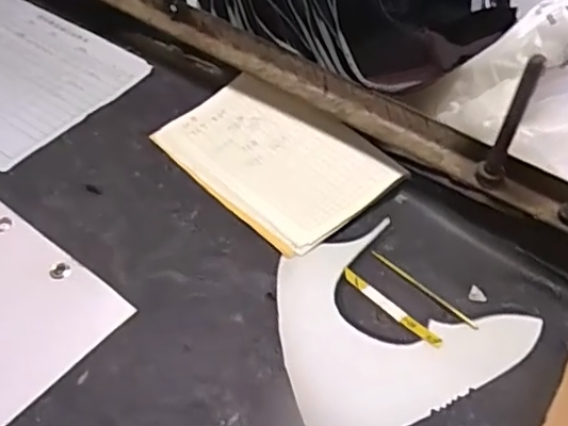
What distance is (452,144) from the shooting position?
55.2 cm

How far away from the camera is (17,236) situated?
523 millimetres

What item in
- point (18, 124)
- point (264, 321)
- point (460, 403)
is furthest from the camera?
point (18, 124)

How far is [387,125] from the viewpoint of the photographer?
57.7 cm

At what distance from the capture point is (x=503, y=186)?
1.723ft

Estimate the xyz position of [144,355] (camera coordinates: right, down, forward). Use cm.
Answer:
(-10.3, 10.5, 45.1)

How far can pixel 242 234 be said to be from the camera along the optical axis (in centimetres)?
53.9

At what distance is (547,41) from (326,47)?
0.650 ft

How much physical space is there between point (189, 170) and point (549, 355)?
35.3 centimetres

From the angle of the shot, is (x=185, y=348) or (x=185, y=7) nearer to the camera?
(x=185, y=348)

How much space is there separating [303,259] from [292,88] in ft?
0.642

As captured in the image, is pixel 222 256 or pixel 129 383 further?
pixel 222 256

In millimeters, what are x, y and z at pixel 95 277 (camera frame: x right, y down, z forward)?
(-153, 52, 497)

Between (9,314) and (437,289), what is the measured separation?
1.119ft

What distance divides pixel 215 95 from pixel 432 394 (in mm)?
383

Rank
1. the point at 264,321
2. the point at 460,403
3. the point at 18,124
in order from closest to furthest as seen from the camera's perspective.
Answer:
1. the point at 460,403
2. the point at 264,321
3. the point at 18,124

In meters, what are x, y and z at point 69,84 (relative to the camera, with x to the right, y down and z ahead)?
(-0.240, -0.144, 0.687)

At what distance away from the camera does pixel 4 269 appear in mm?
500

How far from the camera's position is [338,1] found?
0.610 meters

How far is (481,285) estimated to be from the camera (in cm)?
51.0

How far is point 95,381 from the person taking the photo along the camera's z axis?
1.433 ft

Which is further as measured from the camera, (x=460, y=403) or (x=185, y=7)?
(x=185, y=7)

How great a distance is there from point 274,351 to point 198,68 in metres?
0.385
